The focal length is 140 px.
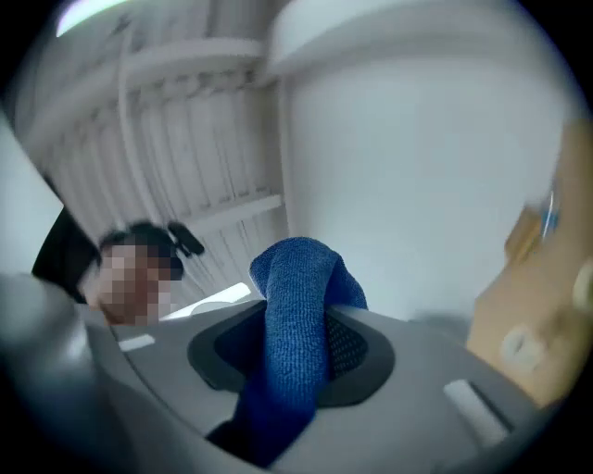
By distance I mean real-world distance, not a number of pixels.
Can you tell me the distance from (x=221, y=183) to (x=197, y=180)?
0.278 m

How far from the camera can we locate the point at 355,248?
1.132 meters

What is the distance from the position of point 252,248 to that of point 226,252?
395 millimetres

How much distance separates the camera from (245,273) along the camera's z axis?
2.235 metres

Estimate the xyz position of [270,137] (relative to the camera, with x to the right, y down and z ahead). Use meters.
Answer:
(-0.273, -1.072, 1.364)

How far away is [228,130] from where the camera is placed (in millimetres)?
1253

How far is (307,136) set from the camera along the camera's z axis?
42.88 inches

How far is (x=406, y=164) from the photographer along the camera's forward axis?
570 mm

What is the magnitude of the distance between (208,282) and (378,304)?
226.4 centimetres

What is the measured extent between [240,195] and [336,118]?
53.29 inches

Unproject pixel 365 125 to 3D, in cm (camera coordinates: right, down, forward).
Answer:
(42.1, -64.5, 65.6)

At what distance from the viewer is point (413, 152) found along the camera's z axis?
1.679 ft

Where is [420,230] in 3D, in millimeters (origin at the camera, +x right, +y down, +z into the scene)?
(703, -21, 630)

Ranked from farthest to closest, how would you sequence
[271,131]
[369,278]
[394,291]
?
[271,131]
[369,278]
[394,291]

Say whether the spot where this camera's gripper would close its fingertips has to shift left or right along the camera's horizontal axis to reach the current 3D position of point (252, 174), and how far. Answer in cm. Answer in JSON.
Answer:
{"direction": "left", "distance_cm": 52.0}

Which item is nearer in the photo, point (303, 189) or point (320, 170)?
point (320, 170)

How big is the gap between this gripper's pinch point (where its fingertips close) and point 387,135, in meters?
0.910

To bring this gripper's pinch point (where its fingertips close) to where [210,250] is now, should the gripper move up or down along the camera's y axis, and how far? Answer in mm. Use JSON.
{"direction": "down", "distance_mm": 175}

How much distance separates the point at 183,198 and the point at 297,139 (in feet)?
4.541

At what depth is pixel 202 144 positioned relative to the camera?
1.187m

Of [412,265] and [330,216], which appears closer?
[412,265]

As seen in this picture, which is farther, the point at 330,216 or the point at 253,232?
the point at 253,232

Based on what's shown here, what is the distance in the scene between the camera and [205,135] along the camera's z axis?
1.154m

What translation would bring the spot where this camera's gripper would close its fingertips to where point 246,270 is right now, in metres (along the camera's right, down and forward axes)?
(-0.804, 0.565, 2.116)

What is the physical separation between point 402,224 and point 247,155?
66.07 inches

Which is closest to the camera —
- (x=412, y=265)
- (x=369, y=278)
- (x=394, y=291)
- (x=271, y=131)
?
(x=412, y=265)

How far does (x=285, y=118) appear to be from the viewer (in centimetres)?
114.4
